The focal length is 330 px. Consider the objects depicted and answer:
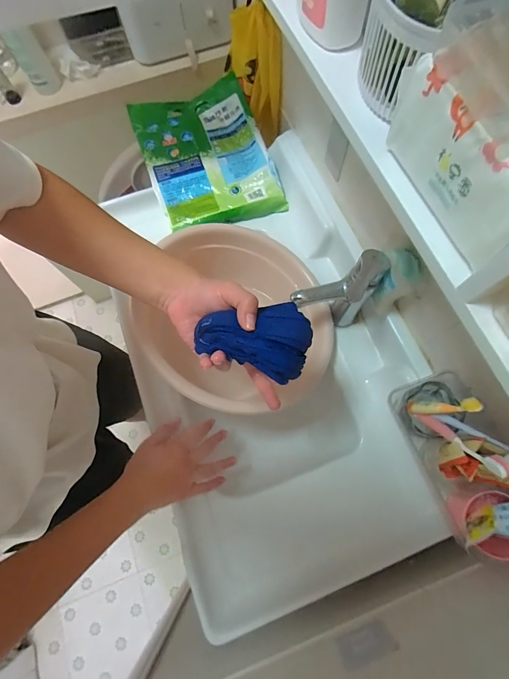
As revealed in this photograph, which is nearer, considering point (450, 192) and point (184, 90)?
point (450, 192)

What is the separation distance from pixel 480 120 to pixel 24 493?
53.8 centimetres

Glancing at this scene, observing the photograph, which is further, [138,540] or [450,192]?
[138,540]

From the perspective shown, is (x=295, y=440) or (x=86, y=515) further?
(x=295, y=440)

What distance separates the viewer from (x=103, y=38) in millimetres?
734

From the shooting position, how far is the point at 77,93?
0.788 metres

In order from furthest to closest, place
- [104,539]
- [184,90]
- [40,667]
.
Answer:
[40,667] > [184,90] > [104,539]

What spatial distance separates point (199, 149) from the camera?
71.6cm

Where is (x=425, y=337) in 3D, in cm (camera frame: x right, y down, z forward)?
(28.1, -0.4, 54.0)

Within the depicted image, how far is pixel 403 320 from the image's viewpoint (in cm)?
56.8

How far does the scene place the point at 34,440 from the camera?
1.188 ft

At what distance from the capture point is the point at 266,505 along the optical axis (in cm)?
55.7

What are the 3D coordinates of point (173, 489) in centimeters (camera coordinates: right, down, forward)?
(-11.7, 21.6, 47.2)

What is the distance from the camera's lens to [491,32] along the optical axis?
0.212 meters

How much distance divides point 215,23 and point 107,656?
188.1 cm

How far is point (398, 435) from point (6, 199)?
632 mm

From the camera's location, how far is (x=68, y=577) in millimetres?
380

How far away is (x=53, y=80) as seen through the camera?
0.732m

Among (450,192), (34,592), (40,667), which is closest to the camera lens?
(450,192)

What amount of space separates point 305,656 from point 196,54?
45.19 inches

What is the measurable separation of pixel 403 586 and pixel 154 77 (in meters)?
1.133

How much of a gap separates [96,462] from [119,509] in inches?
12.15

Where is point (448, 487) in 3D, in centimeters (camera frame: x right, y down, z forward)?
(26.9, 20.4, 45.3)
